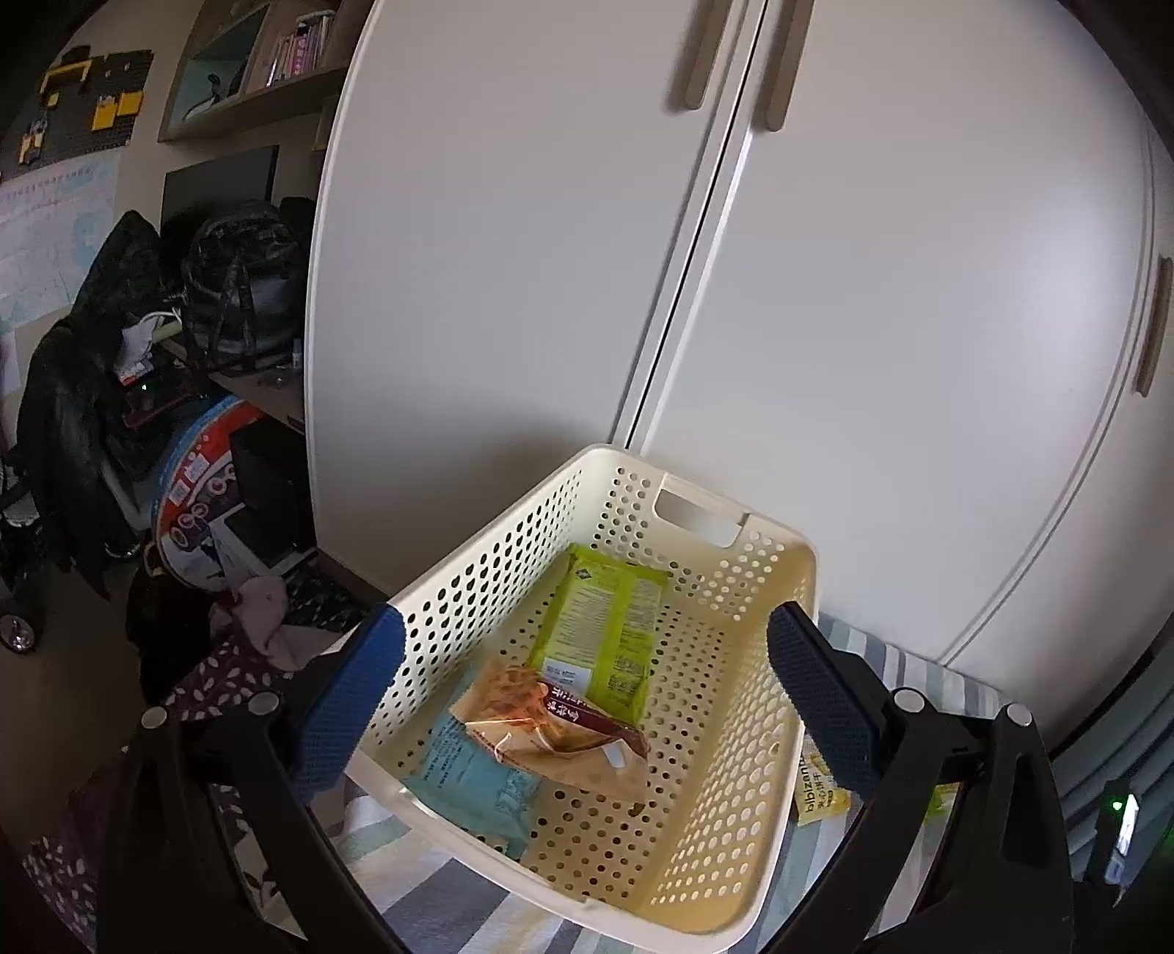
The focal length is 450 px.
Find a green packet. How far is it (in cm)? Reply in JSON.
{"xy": [596, 637], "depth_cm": 26.7}
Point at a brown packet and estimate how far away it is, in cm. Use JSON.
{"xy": [527, 720], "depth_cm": 18.6}
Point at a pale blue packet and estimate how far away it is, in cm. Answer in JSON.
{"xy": [486, 796], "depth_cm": 17.2}
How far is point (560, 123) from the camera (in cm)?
28.5
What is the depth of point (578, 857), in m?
0.18
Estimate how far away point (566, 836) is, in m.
0.19
